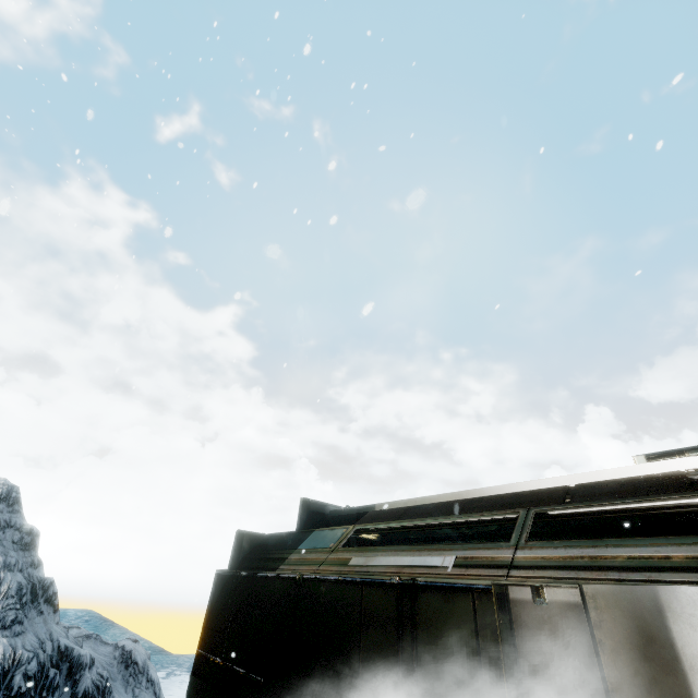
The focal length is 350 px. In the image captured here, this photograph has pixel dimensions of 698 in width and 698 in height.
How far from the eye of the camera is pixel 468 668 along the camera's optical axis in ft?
11.5

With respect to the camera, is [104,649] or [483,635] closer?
[483,635]

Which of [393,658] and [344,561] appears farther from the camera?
[344,561]

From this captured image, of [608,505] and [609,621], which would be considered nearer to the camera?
[609,621]

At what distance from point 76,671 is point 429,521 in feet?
31.6

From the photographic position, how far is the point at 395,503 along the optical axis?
9055mm

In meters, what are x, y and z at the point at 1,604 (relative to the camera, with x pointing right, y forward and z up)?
(-8.13, 8.17, -5.99)

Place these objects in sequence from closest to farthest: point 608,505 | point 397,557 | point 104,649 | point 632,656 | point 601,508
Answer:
point 632,656 → point 608,505 → point 601,508 → point 397,557 → point 104,649

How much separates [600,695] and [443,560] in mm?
1977

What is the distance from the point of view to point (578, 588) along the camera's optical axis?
9.88 feet

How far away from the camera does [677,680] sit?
228 cm

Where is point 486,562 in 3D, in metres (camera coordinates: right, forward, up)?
(1.68, 4.24, -2.59)

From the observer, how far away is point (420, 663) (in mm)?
3879

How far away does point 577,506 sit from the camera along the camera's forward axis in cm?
433

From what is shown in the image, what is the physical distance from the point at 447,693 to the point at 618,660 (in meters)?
1.82

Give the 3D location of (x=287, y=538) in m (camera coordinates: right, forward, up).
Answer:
(-1.48, 8.41, -4.56)

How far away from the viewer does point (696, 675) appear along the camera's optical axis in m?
2.21

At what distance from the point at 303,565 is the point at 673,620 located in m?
5.73

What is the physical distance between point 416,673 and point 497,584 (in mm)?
1381

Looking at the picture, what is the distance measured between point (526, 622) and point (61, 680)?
10945 millimetres

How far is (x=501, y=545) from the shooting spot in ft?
14.4

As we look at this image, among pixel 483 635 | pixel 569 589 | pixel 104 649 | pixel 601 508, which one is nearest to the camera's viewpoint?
pixel 569 589

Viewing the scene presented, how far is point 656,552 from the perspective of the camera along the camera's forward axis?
128 inches
